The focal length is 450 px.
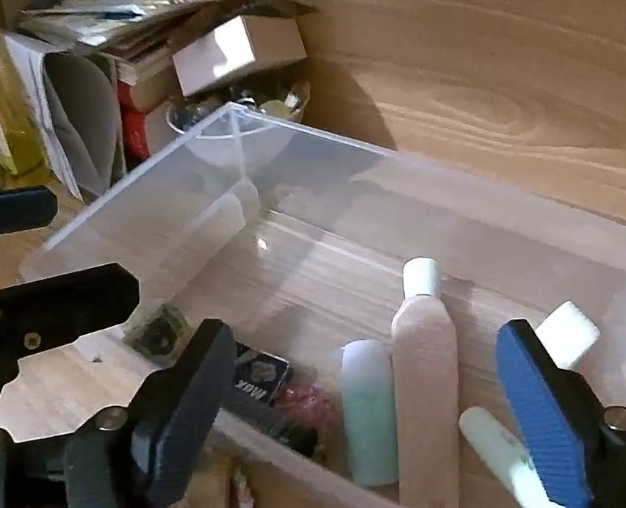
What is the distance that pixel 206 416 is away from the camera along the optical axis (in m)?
0.093

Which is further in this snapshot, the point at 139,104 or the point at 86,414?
the point at 139,104

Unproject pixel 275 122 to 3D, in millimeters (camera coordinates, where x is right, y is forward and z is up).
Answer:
(-22, 256, 76)

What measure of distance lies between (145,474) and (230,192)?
24.1 centimetres

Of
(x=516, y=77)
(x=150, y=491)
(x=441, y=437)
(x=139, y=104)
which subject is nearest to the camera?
(x=150, y=491)

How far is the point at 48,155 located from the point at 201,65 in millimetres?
171

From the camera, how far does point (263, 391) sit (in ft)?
0.686

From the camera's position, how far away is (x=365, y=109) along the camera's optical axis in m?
0.341

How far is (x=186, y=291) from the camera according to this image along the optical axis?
0.271m

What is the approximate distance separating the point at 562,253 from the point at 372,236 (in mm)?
115

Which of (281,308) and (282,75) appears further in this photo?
(282,75)

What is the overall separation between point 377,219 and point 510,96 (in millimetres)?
128

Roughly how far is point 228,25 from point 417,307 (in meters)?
0.216

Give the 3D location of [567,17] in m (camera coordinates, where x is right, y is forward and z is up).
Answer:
(0.153, 0.217, 0.143)

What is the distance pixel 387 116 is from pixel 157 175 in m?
0.185

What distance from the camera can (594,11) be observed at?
20.4 centimetres

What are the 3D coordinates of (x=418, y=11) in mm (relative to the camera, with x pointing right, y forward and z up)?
(68, 268, 163)

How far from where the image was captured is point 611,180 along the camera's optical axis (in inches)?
10.56

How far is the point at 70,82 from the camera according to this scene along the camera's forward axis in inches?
10.89

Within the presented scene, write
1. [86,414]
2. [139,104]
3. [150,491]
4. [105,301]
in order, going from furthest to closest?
[139,104], [86,414], [105,301], [150,491]

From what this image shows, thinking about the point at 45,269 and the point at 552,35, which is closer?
the point at 45,269

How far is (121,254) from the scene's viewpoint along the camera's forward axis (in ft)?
0.751

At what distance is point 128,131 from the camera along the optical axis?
337 millimetres
